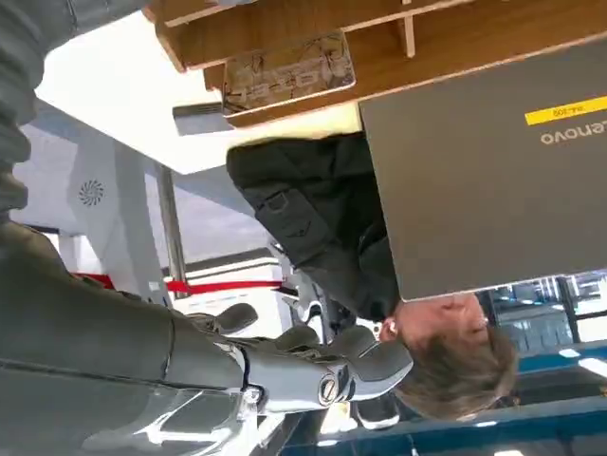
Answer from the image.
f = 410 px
Find the distance between the spot at (380, 126) and the card @ (286, 71). Roughly is fine. 24 cm
What's the depth to the card @ (286, 71)? Roughly is fine. 17 cm
What's the straight distance from the spot at (447, 270) over to the spot at (102, 179)? Roughly is fine. 127 cm
What's the depth of the spot at (365, 265) in this frame? Roughly is fine. 64 cm
Could you figure out which of the spot at (148, 119) and the spot at (388, 23) is farther away? the spot at (148, 119)
Is the spot at (102, 179) located more distant from the camera compared to the spot at (544, 227)? yep
Relative to the camera, is the spot at (447, 270) nearer than the spot at (380, 126)? yep
